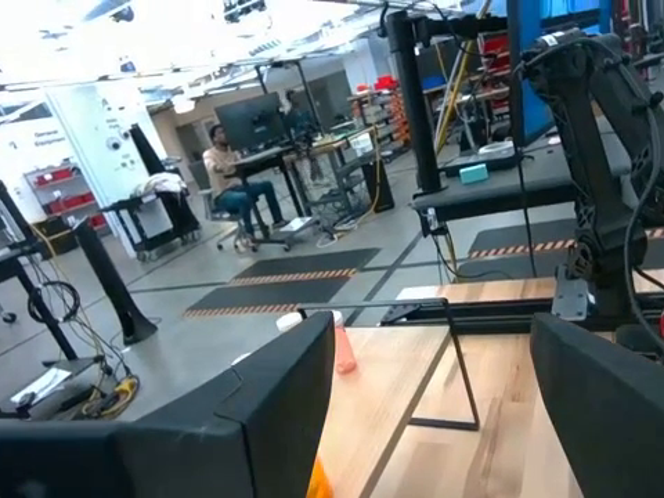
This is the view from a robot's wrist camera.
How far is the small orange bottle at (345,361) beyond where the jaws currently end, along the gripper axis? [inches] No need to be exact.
12in

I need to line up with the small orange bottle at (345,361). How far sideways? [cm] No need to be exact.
6cm to the left

